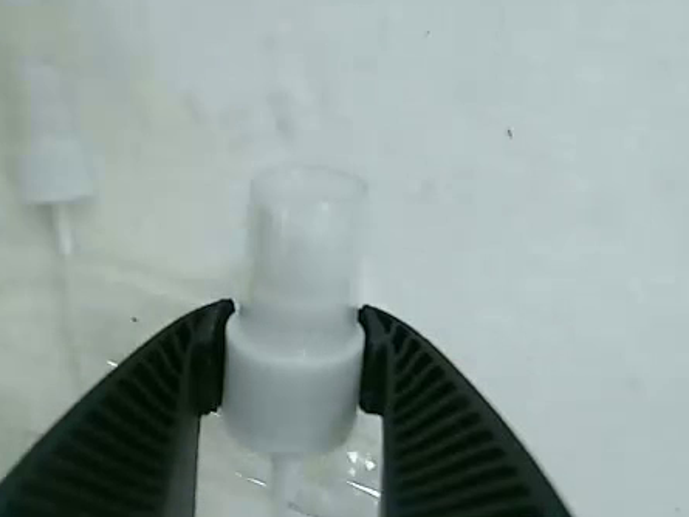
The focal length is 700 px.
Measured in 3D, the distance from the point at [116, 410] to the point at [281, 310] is 0.034 m.
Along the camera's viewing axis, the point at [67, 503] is 0.085 m out.
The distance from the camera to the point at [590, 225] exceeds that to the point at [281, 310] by 0.105 m.
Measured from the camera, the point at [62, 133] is 0.200 m away.
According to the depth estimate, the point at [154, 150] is 0.212 m from the camera.
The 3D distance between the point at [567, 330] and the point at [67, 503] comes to 0.191 m.
